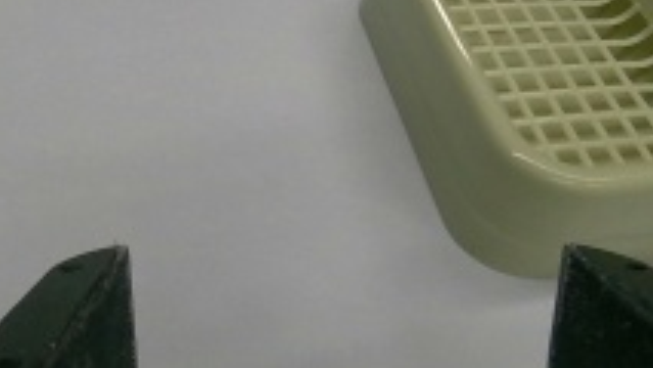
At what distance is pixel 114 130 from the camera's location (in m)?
0.18

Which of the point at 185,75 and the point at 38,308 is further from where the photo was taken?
the point at 185,75

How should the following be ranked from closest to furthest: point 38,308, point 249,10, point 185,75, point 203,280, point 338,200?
point 38,308 < point 203,280 < point 338,200 < point 185,75 < point 249,10

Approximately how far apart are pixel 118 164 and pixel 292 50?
70mm

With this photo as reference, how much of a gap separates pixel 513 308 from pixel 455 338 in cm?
1.8

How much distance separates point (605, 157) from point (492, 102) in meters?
0.04

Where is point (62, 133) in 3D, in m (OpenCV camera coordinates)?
(-0.072, -0.014, 0.178)

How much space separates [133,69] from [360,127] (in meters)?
0.07

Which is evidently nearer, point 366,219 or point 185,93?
point 366,219

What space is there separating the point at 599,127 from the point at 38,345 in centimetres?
15.7

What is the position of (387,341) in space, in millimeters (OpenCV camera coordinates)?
(14, 36, 152)

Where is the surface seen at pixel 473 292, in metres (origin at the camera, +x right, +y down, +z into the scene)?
(0.036, 0.027, 0.164)

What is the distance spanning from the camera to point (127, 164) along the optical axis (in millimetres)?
175

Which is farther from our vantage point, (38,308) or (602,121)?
(602,121)

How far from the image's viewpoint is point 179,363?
0.14 meters

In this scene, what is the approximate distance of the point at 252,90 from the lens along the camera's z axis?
20.0 centimetres

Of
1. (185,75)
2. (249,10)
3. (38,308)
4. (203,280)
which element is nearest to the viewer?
(38,308)

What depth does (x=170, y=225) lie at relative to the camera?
0.16 m

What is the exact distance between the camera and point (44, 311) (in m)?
0.08

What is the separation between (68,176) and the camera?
169 millimetres

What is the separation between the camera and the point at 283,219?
0.17 metres

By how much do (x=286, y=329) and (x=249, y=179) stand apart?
4.6 cm

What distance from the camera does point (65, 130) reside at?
0.18 metres
